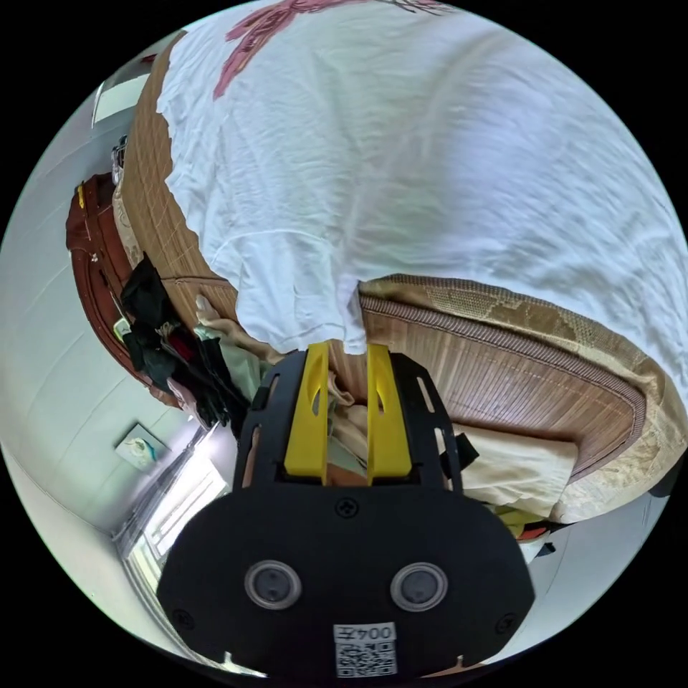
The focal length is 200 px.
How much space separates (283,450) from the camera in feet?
0.217

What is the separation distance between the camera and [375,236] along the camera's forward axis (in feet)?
0.364

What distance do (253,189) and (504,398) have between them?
30.6 cm

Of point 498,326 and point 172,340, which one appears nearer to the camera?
point 498,326

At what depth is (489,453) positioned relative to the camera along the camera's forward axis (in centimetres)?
18.8

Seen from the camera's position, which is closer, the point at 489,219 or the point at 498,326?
the point at 489,219

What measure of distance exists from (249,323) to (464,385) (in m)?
0.279

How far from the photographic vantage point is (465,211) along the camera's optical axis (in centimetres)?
8.7

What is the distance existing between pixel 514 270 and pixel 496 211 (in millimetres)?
36

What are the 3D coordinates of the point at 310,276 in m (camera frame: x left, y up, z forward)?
(0.031, 0.069, 0.176)

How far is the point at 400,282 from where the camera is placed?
0.483ft

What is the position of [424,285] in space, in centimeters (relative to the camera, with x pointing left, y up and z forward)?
(-5.8, 4.9, 13.7)

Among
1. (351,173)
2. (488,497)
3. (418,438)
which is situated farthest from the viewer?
(488,497)

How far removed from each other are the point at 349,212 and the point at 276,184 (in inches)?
3.13

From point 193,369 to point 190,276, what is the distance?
0.735 m

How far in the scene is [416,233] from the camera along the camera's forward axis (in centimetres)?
10.3

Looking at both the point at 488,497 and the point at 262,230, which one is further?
the point at 488,497

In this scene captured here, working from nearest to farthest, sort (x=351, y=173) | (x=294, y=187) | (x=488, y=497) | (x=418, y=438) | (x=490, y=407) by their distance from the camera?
1. (x=418, y=438)
2. (x=351, y=173)
3. (x=294, y=187)
4. (x=490, y=407)
5. (x=488, y=497)

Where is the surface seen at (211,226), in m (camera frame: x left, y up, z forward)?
(0.166, 0.156, 0.192)

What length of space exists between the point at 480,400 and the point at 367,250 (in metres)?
0.169

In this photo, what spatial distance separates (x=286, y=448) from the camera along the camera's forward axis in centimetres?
6.8

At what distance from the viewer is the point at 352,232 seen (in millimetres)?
118

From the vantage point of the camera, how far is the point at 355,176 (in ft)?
0.351
